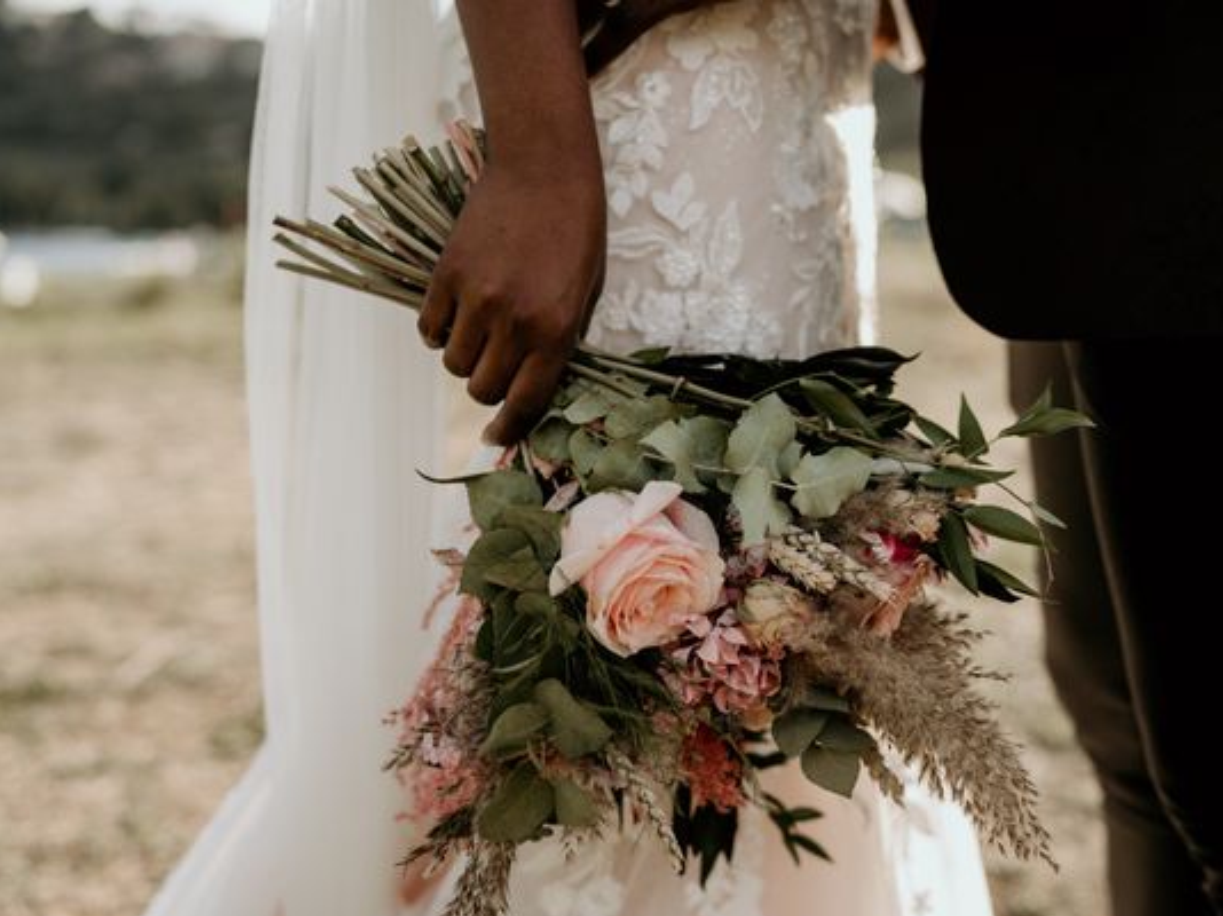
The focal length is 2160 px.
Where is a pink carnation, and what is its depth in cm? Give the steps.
Location: (727, 672)
Opposite edges: (688, 628), (772, 715)
Size in the image = √((772 − 688)² + (715 − 628)²) = 121 px
Real size ≈ 6.3 cm
Depth = focal length × real size / size in the image = 2160 × 6.3 / 121 = 112.5 cm
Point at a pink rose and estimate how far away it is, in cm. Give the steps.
Location: (640, 564)
Opposite edges: (610, 493), (672, 640)
Size in the image = √((672 − 610)² + (640 − 493)²) = 160 px
Real size ≈ 8.0 cm
Depth = focal length × real size / size in the image = 2160 × 8.0 / 160 = 108.0 cm
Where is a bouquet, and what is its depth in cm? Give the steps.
Location: (690, 594)
Opposite edges: (278, 237), (1047, 848)
Size in the image = √((1047 − 278)² + (848 − 237)²) = 982 px
Real size ≈ 51.2 cm
Depth = focal length × real size / size in the image = 2160 × 51.2 / 982 = 112.6 cm
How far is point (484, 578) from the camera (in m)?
1.12
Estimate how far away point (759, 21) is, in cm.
125.3
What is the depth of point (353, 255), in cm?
120.6
